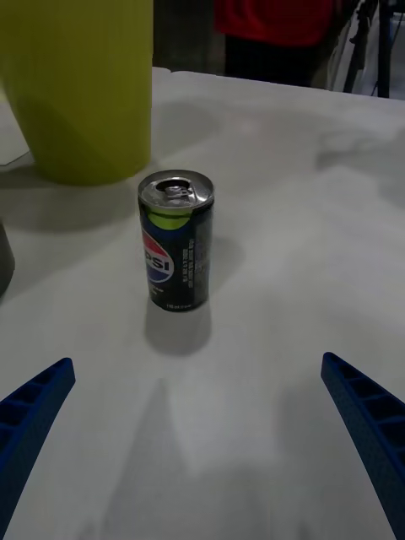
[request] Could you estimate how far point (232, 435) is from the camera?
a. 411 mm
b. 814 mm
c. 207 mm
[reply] c
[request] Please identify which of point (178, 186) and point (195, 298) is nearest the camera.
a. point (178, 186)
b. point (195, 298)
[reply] a
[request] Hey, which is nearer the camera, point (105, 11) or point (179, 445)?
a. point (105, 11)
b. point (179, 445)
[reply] b
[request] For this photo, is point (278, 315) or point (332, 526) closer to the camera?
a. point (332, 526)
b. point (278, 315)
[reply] a
